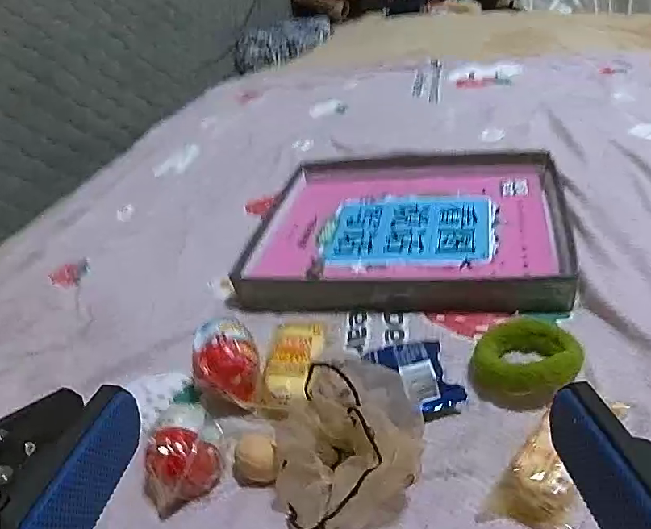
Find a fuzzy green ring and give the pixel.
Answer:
(527, 355)

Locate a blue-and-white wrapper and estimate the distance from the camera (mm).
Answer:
[418, 375], 310 mm

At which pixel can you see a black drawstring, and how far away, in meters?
(376, 451), 0.241 meters

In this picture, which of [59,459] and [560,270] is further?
[560,270]

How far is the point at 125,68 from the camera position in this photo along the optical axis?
0.972m

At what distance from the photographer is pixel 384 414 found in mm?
255

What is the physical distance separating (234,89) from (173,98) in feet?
0.585

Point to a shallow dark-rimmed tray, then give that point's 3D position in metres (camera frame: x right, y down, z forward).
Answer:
[410,297], at (0.069, 0.027, 0.402)

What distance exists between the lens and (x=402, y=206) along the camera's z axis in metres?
0.537

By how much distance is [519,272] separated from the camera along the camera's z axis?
1.338 feet

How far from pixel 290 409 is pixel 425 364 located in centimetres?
9.2

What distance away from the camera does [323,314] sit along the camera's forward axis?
43.0 centimetres

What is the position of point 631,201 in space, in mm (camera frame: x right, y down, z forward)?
(323, -65, 451)

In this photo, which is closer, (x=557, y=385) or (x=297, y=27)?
(x=557, y=385)

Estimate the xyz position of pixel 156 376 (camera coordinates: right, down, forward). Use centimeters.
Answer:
(-14.0, 9.3, 38.7)

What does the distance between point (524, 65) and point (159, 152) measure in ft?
2.338

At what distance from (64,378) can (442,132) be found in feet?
1.816

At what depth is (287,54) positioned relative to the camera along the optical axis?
133.8 centimetres

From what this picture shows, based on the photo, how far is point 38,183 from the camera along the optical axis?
2.522ft

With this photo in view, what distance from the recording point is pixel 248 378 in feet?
1.105

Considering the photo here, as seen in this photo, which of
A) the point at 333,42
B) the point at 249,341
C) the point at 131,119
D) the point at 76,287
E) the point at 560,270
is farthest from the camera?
the point at 333,42

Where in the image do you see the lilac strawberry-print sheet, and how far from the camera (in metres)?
(635, 180), 0.476 metres

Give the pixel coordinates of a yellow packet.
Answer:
(294, 359)
